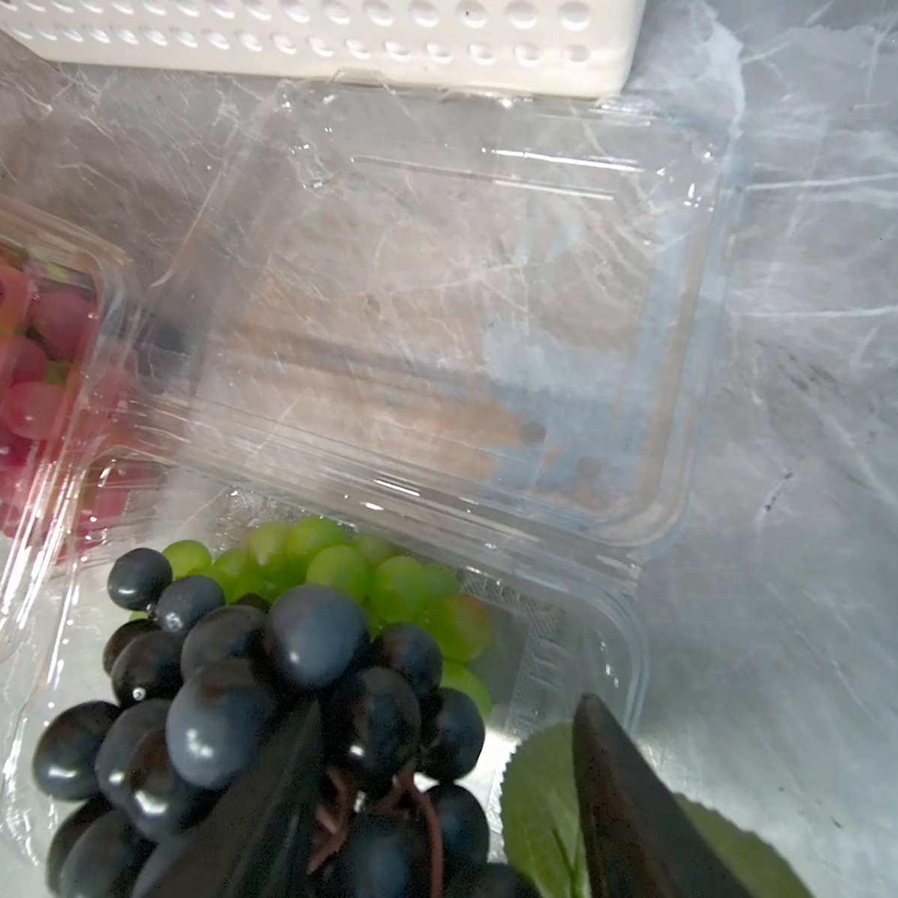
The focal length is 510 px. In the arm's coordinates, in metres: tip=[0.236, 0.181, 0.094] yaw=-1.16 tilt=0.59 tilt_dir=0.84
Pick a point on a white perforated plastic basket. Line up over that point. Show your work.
White perforated plastic basket: at (540, 43)
Spot straight below the gripper: (514, 610)
Offset right in the image ≈ 0.012 m
Offset up in the image ≈ 0.167 m
Image right, in the arm's axes = (cos(yaw), sin(yaw)) = (cos(-1.16), sin(-1.16)) = (0.399, -0.917)
Image up, in the arm's axes = (-sin(yaw), cos(yaw)) = (0.917, 0.399)
Move = offset right * image right + offset up * image up = 0.012 * (0.399, -0.917) + 0.167 * (0.917, 0.399) = (0.158, 0.056) m
Target = tip + move = (0.236, 0.181) + (0.158, 0.056) = (0.394, 0.237) m
Length of the move = sqrt(0.158^2 + 0.056^2) = 0.168 m
Lined up before the move (within 0.02 m)? 0.168 >= 0.02, so no
